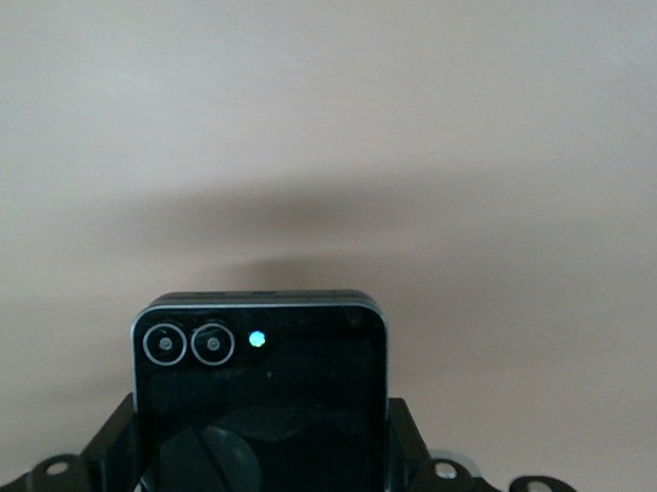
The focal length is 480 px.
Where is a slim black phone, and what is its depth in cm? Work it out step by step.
Pixel: (260, 394)
Endpoints: (136, 406), (386, 406)
Size in pixels = 386 - 136 = 250 px
True size: about 7.2 cm
Distance = focal length * true size / size in pixels = 480 * 7.2 / 250 = 13.8 cm
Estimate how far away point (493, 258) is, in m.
0.264
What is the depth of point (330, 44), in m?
0.232
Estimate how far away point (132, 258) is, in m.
0.241
